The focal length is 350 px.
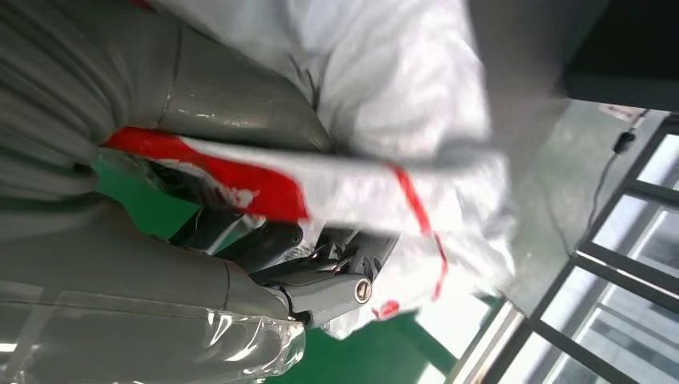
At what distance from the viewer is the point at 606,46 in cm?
27.1

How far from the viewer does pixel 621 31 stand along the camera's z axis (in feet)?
0.88

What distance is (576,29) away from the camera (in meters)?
0.27
